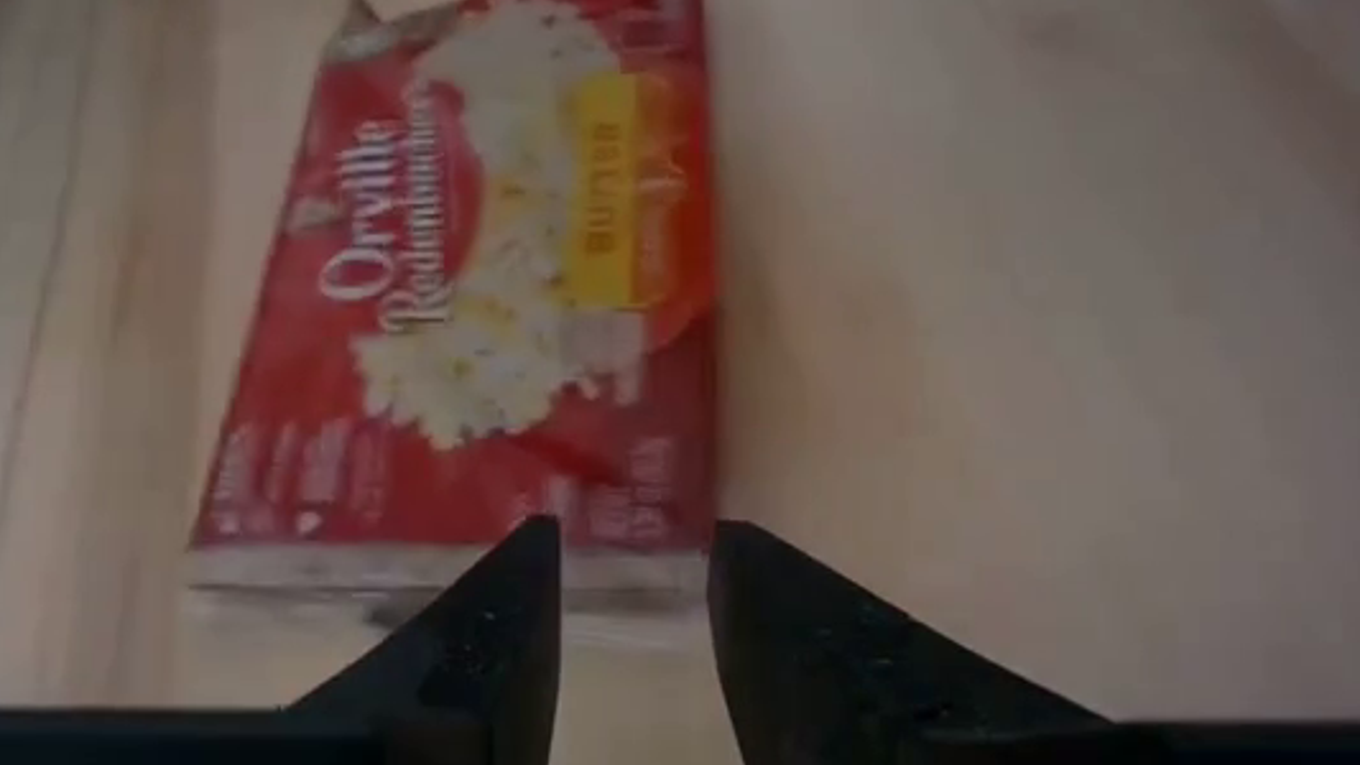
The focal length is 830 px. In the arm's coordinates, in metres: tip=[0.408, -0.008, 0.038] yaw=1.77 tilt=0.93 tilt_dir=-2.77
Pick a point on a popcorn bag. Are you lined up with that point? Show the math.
Popcorn bag: pixel (478, 371)
Spot straight below the gripper: (686, 649)
Error right in the picture ≈ -0.034 m
Error up in the picture ≈ 0.051 m
Picture right, in the arm's axes = (cos(yaw), sin(yaw)) = (cos(1.77), sin(1.77)) = (-0.198, 0.980)
Picture up, in the arm's axes = (-sin(yaw), cos(yaw)) = (-0.980, -0.198)
Move = error right · picture right + error up · picture up = -0.034 · (-0.198, 0.980) + 0.051 · (-0.980, -0.198) = (-0.043, -0.043) m
New position = tip + move = (0.408, -0.008) + (-0.043, -0.043) = (0.365, -0.051) m
Length of the move = √((-0.043)² + (-0.043)²) = 0.061 m
Lined up (within 0.02 m)? 0.061 ≥ 0.02, so no
